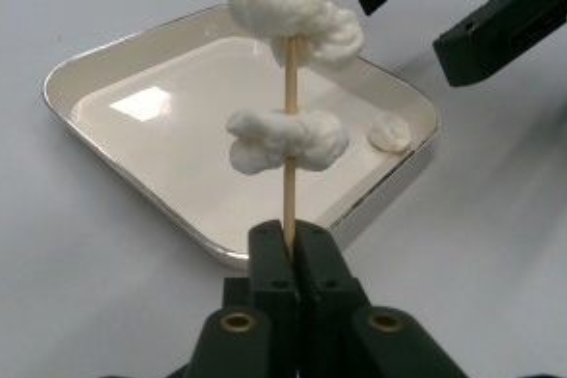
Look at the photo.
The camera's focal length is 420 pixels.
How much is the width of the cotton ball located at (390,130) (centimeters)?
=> 2.1cm
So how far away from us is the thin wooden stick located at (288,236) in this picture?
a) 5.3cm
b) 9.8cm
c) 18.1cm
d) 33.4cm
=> b
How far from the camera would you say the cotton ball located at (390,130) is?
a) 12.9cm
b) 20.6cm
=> b
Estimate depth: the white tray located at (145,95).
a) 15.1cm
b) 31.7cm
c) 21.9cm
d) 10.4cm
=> c
